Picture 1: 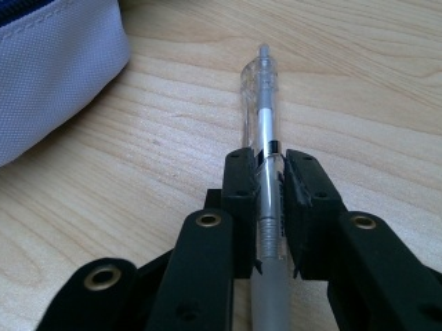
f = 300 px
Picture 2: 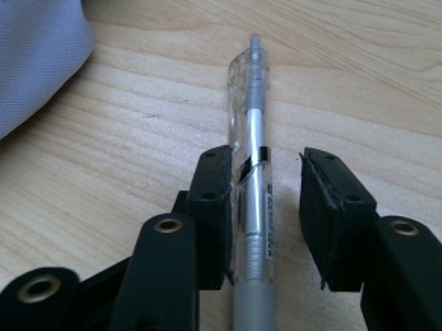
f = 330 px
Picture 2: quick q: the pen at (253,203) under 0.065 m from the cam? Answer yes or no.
No
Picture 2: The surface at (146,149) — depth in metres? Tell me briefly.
From where the picture was taken, the surface at (146,149) is about 0.119 m away.
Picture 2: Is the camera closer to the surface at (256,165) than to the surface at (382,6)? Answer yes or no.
Yes
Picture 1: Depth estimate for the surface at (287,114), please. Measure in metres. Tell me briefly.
Measured from the camera, the surface at (287,114) is 0.126 m away.
